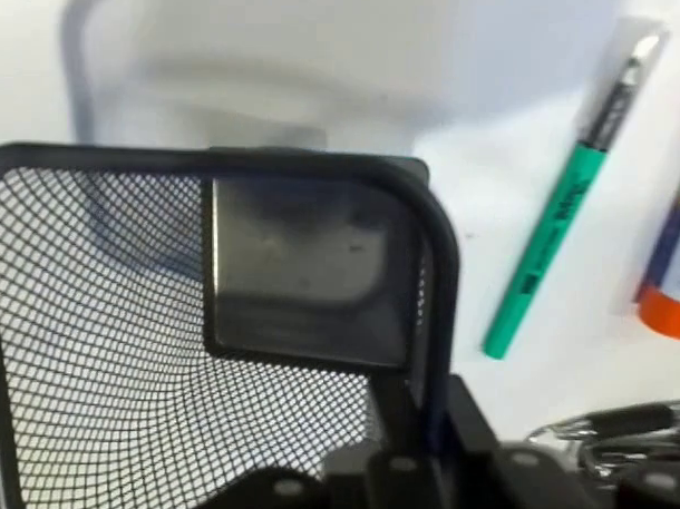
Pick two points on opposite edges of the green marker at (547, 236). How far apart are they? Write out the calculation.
Real span ≈ 13.0 cm
Opposite edges: (488, 355), (649, 34)
Span in the image = √((649 - 488)² + (355 - 34)²) = 359 px
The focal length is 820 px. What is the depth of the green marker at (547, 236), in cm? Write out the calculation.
Distance from the camera = focal length × real span / span in the image = 820 × 13.0 / 359 = 29.7 cm
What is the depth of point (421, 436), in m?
0.142
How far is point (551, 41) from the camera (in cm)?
26.8
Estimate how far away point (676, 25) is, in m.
0.271
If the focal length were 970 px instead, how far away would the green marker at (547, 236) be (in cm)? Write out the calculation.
Distance from the camera = focal length × real span / span in the image = 970 × 13.0 / 359 = 35.1 cm
